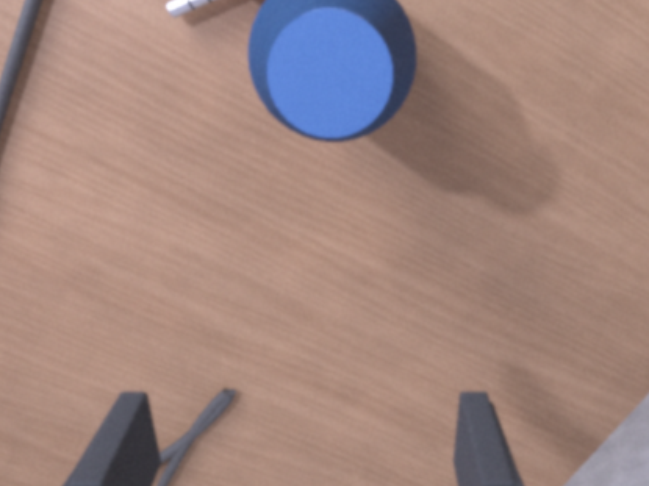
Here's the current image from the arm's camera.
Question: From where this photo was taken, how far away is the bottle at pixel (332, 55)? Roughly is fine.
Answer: 13 cm

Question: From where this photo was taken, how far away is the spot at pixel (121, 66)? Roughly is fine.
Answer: 23 cm

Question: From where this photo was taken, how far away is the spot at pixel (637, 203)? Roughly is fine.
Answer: 25 cm

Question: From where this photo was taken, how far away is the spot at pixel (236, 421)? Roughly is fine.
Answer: 32 cm

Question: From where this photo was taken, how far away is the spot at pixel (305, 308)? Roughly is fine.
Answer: 28 cm

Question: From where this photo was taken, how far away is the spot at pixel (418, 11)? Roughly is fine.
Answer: 22 cm

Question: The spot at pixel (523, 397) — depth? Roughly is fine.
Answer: 30 cm

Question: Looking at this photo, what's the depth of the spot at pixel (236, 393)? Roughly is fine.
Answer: 31 cm

